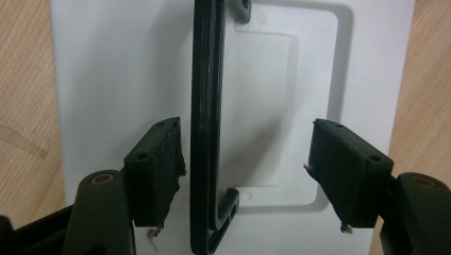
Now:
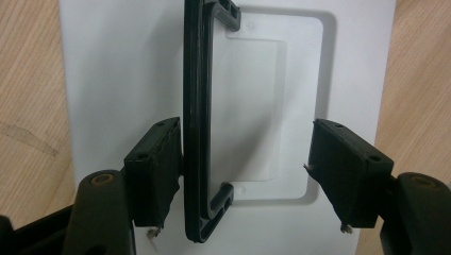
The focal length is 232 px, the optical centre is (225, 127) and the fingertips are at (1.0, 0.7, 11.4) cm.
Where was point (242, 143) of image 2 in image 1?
[250, 147]
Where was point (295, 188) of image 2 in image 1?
[304, 194]
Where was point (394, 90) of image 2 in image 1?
[406, 92]
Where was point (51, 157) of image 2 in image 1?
[39, 159]
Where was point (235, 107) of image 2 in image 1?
[243, 108]
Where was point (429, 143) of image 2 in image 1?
[441, 147]
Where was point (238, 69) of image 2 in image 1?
[247, 65]
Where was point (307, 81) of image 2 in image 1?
[320, 80]
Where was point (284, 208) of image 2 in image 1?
[293, 216]
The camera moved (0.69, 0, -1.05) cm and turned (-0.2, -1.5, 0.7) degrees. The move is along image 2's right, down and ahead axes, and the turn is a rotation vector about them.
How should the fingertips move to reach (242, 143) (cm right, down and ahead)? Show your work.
Same point in image 1: (250, 147)
Lens distortion: small
Corrected for the turn = (250, 147) rotated by (0.2, 1.5, -0.7) degrees = (256, 146)
Disparity in x = 256 − 242 = 14 px
Pixels from centre = 256 − 225 = 31 px
Depth = (focal length × move right − pixels from centre × move ahead) / disparity = (232 × 0.69 − 31 × (-1.05)) / 14 = (160.08 − (-32.55)) / 14 = 192.63 / 14 = 13.8 cm
Right of the camera = (x − centre x) × depth / focal length = (242 − 225) × 13.8 / 232 = 1.0 cm
Down from the camera = (y − centre y) × depth / focal length = (143 − 127) × 13.8 / 232 = 1.0 cm
Offset = (right, down, depth) − fingertips = (1.0, 1.0, 13.8) − (1.0, 0.7, 11.4) = (0.0, 0.3, 2.4) cm
If I closed now, would that point be between the fingertips? no
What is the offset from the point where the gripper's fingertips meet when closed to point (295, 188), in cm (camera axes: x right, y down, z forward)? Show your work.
Same point in image 1: (304, 194)
Lens distortion: small
Corrected for the turn = (304, 194) rotated by (0.2, 1.5, -0.7) degrees = (312, 193)
Disparity in x = 312 − 295 = 17 px
Pixels from centre = 312 − 225 = 87 px
Depth = (focal length × move right − pixels from centre × move ahead) / disparity = (232 × 0.69 − 87 × (-1.05)) / 17 = (160.08 − (-91.35)) / 17 = 251.43 / 17 = 14.8 cm
Right of the camera = (x − centre x) × depth / focal length = (295 − 225) × 14.8 / 232 = 4.5 cm
Down from the camera = (y − centre y) × depth / focal length = (188 − 127) × 14.8 / 232 = 3.9 cm
Offset = (right, down, depth) − fingertips = (4.5, 3.9, 14.8) − (1.0, 0.7, 11.4) = (3.5, 3.2, 3.4) cm
If I closed now, would that point be between the fingertips? no
